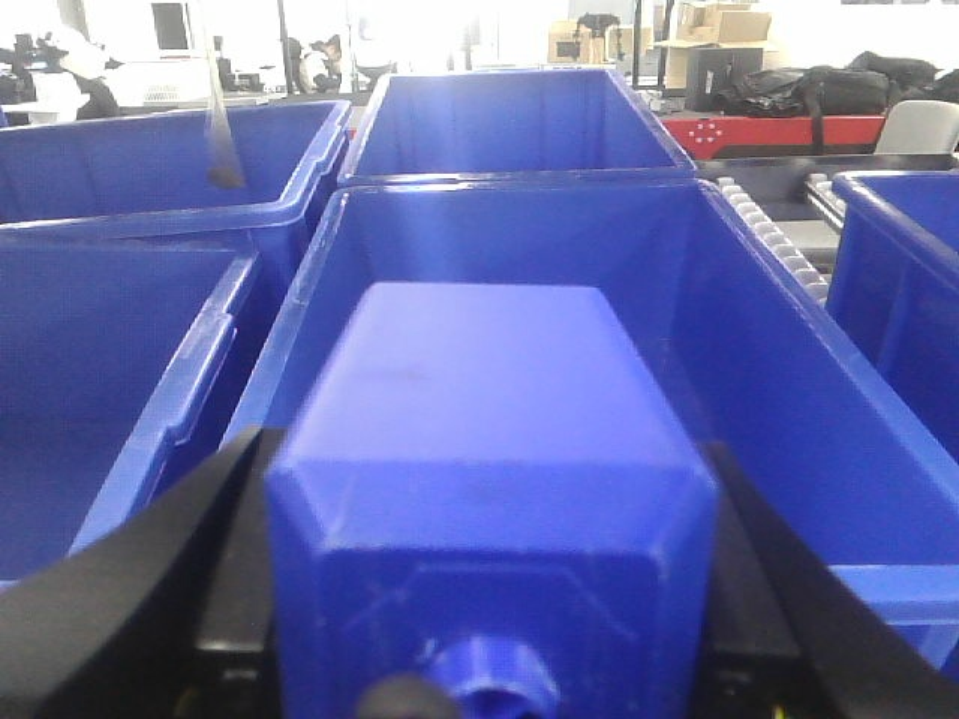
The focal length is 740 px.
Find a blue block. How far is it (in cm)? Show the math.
Position in the image: (490, 486)
Opposite edges: (270, 501), (714, 501)
Apparent size = 714 - 270 = 444 px
Physical size: about 4.2 cm
Distance = focal length * physical size / apparent size = 740 * 4.2 / 444 = 7.0 cm
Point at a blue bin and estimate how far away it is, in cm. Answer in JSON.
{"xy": [507, 123], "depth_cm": 110.1}
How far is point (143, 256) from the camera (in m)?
0.573
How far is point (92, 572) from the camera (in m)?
0.073
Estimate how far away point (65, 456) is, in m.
0.608
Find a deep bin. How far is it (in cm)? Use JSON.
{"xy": [760, 375], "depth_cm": 52.4}
